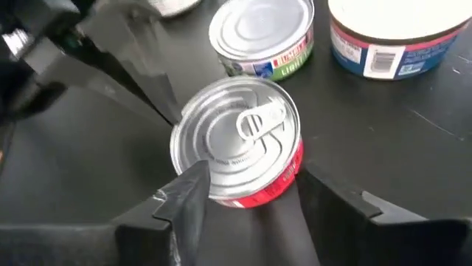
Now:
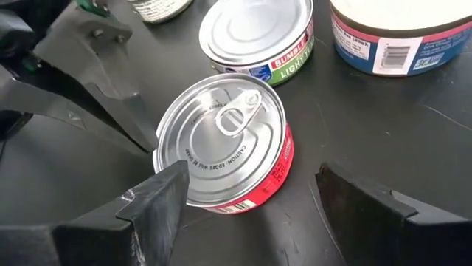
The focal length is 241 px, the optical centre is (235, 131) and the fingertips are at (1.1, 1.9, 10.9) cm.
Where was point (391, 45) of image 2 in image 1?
[379, 51]
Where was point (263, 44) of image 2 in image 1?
[267, 43]
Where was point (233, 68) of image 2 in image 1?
[239, 63]
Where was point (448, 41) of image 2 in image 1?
[428, 51]
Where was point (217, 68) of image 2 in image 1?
[224, 62]
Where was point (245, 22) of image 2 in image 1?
[252, 22]
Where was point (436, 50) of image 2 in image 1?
[418, 59]
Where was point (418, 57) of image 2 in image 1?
[402, 63]
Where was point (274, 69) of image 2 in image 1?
[276, 67]
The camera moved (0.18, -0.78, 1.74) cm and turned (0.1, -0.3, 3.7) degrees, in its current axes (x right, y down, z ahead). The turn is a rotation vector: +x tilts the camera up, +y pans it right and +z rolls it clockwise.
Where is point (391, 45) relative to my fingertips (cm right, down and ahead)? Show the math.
Same point in image 1: (379, 51)
Lens distortion: small
Corrected for the turn = (379, 51) rotated by (-0.1, 0.3, -3.7) degrees = (375, 42)
Shift in x = 375 - 391 = -16 px
Pixels from centre = 375 - 235 = 140 px
Depth = (focal length × move right - pixels from centre × move ahead) / shift = (241 × 0.18 - 140 × 1.74) / (-16) = (43.38 - 243.6) / (-16) = -200.22 / (-16) = 12.5 cm
Right of the camera = (x - centre x) × depth / focal length = (391 - 235) × 12.5 / 241 = 8.1 cm
Down from the camera = (y - centre y) × depth / focal length = (45 - 131) × 12.5 / 241 = -4.5 cm
Offset = (right, down, depth) - fingertips = (8.1, -4.5, 12.5) - (1.1, 1.9, 10.9) = (7.0, -6.4, 1.6) cm
If I closed now, would that point be between the fingertips? no
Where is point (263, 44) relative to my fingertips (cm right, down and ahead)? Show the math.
Same point in image 1: (267, 43)
Lens distortion: small
Corrected for the turn = (267, 43) rotated by (-0.1, 0.3, -3.7) degrees = (263, 41)
Shift in y = 41 - 44 = -3 px, too small to triangulate
Depth by eye ≈ 16.1 cm
Right of the camera = (x - centre x) × depth / focal length = (263 - 235) × 16.1 / 241 = 1.9 cm
Down from the camera = (y - centre y) × depth / focal length = (44 - 131) × 16.1 / 241 = -5.8 cm
Offset = (right, down, depth) - fingertips = (1.9, -5.8, 16.1) - (1.1, 1.9, 10.9) = (0.8, -7.7, 5.2) cm
If I closed now, would that point be between the fingertips? no
